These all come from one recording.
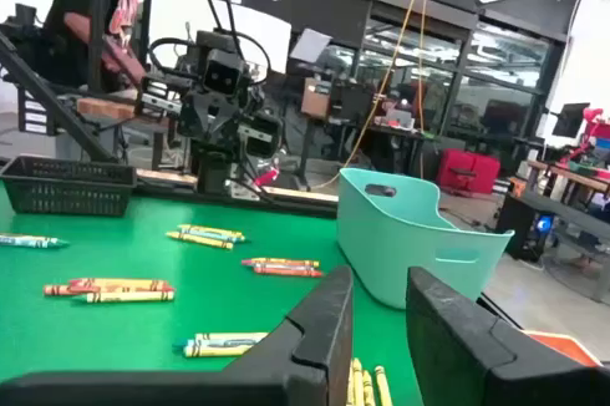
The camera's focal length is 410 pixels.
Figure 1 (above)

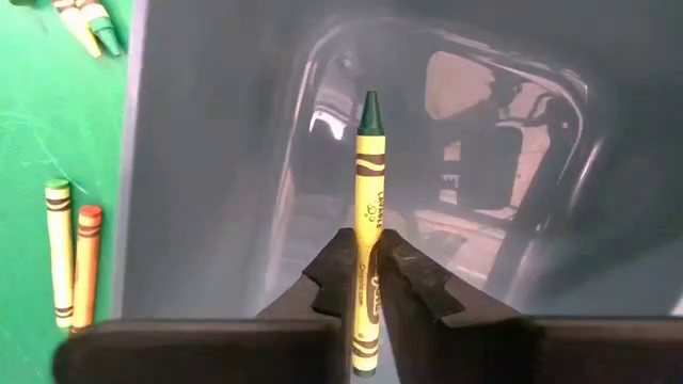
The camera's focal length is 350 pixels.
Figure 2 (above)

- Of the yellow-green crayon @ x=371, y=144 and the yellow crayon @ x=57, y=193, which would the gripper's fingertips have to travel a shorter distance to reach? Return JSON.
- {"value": "yellow-green crayon"}
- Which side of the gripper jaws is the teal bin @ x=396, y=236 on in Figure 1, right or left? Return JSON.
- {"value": "right"}
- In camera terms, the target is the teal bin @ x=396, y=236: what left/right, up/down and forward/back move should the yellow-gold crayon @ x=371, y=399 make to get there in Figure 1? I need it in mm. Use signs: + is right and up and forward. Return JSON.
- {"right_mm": 36, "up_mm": 132, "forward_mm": 124}
